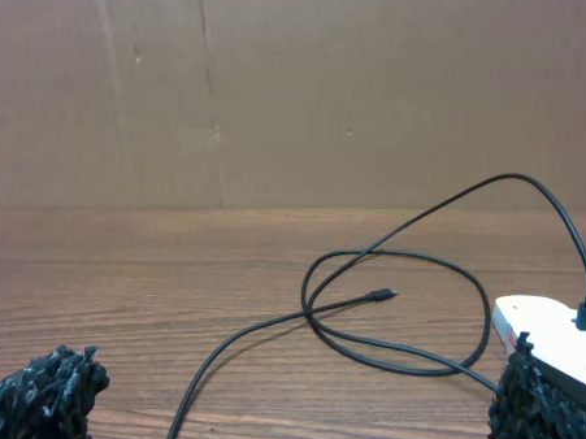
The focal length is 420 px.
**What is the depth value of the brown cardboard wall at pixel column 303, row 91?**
Approximately 22.7 inches.

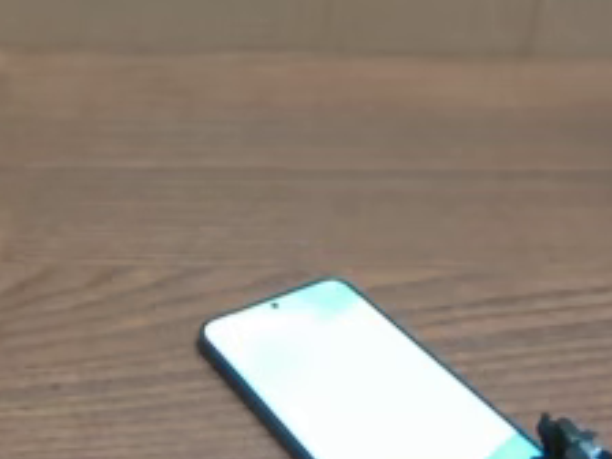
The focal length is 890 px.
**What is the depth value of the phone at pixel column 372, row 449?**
Approximately 12.7 inches.

